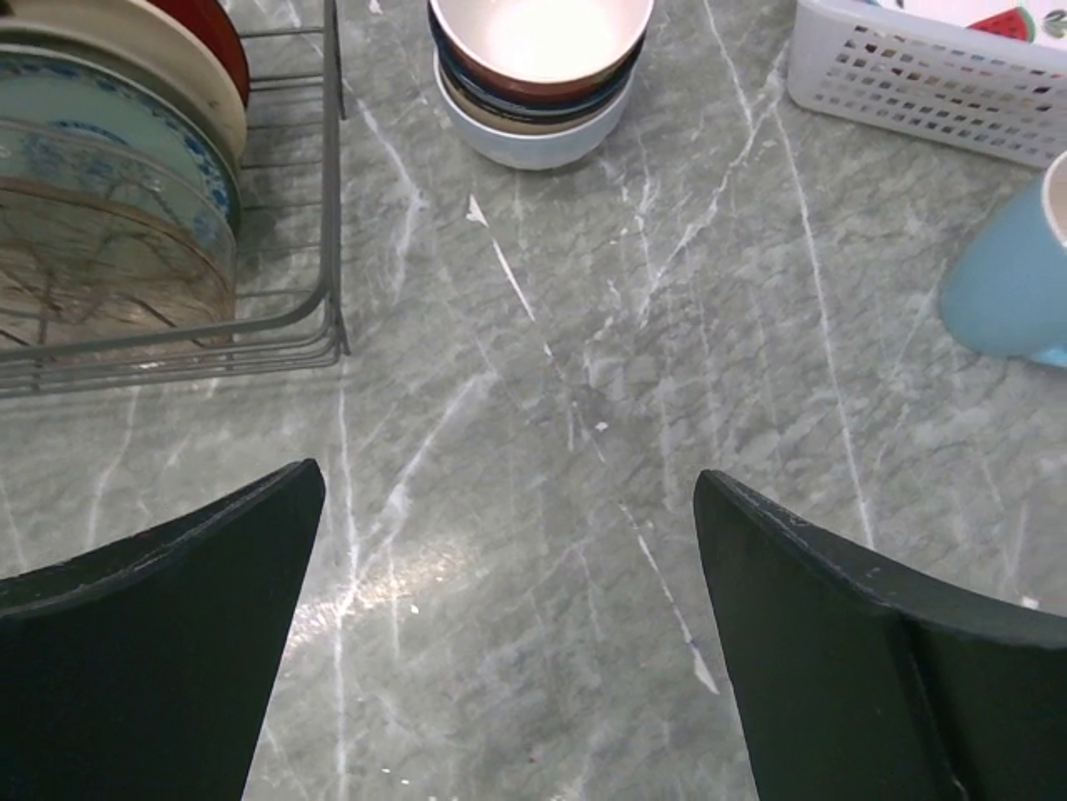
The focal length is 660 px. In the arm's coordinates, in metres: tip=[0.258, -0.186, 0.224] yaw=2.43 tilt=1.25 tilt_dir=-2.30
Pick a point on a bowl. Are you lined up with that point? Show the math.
Bowl: pixel (536, 50)
Spot straight below the gripper: (506, 579)
Error right in the picture ~ 0.010 m
Error up in the picture ~ 0.276 m
Picture right, in the arm's axes = (cos(yaw), sin(yaw)) = (cos(2.43), sin(2.43)) = (-0.757, 0.653)
Picture up, in the arm's axes = (-sin(yaw), cos(yaw)) = (-0.653, -0.757)
Move = error right * picture right + error up * picture up = 0.010 * (-0.757, 0.653) + 0.276 * (-0.653, -0.757) = (-0.188, -0.202) m
Target = tip + move = (0.258, -0.186) + (-0.188, -0.202) = (0.070, -0.388) m
Length of the move = sqrt((-0.188)**2 + (-0.202)**2) = 0.276 m
Lined up (within 0.02 m)? 0.276 >= 0.02, so no
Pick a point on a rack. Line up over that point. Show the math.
Rack: pixel (284, 224)
Spot straight below the gripper: (506, 579)
Error right in the picture ~ -0.147 m
Error up in the picture ~ 0.218 m
Picture right, in the arm's axes = (cos(yaw), sin(yaw)) = (cos(2.43), sin(2.43)) = (-0.757, 0.653)
Picture up, in the arm's axes = (-sin(yaw), cos(yaw)) = (-0.653, -0.757)
Move = error right * picture right + error up * picture up = -0.147 * (-0.757, 0.653) + 0.218 * (-0.653, -0.757) = (-0.031, -0.261) m
Target = tip + move = (0.258, -0.186) + (-0.031, -0.261) = (0.227, -0.447) m
Length of the move = sqrt((-0.031)**2 + (-0.261)**2) = 0.263 m
Already lined up (within 0.02 m)? 0.263 >= 0.02, so no
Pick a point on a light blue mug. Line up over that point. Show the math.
Light blue mug: pixel (1006, 291)
Spot straight below the gripper: (506, 579)
Error right in the picture ~ 0.256 m
Error up in the picture ~ 0.140 m
Picture right, in the arm's axes = (cos(yaw), sin(yaw)) = (cos(2.43), sin(2.43)) = (-0.757, 0.653)
Picture up, in the arm's axes = (-sin(yaw), cos(yaw)) = (-0.653, -0.757)
Move = error right * picture right + error up * picture up = 0.256 * (-0.757, 0.653) + 0.140 * (-0.653, -0.757) = (-0.285, 0.061) m
Target = tip + move = (0.258, -0.186) + (-0.285, 0.061) = (-0.027, -0.125) m
Length of the move = sqrt((-0.285)**2 + 0.061**2) = 0.291 m
Already lined up (within 0.02 m)? 0.291 >= 0.02, so no
